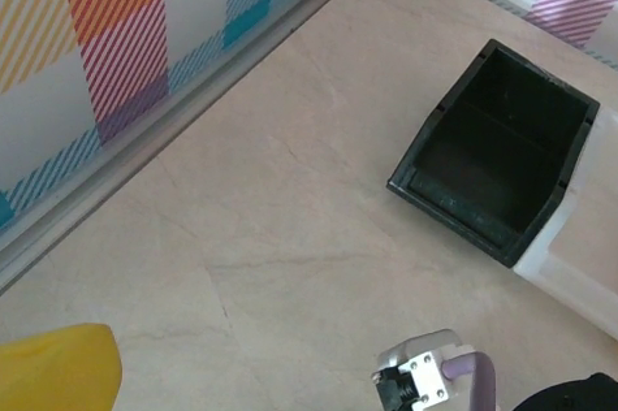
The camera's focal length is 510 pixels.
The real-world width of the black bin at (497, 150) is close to 5 inches.
